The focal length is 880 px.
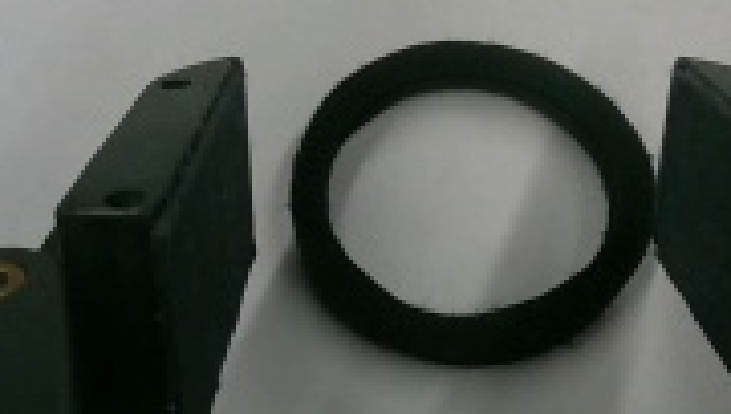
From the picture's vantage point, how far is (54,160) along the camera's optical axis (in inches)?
4.77

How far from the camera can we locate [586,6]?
12.9 centimetres

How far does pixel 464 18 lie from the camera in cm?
12.8

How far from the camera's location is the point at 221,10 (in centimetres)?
12.9

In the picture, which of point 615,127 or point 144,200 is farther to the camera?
point 615,127

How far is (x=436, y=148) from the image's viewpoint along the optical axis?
120 millimetres

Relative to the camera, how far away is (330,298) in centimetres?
11.1

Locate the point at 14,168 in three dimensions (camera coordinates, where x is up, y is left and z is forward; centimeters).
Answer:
(0.5, 4.7, 12.1)

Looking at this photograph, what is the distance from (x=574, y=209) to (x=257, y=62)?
4.9cm

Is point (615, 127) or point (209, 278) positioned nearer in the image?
point (209, 278)

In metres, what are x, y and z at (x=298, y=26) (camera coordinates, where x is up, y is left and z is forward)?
(0.026, 0.010, 0.128)

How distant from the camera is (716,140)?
8.7 cm

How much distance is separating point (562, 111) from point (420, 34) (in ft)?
0.08

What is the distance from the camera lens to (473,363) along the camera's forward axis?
108 mm

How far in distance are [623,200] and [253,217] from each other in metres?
0.05

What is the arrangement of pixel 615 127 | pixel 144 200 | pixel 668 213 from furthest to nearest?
pixel 615 127 > pixel 668 213 > pixel 144 200

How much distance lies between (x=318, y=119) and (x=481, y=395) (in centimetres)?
4.2
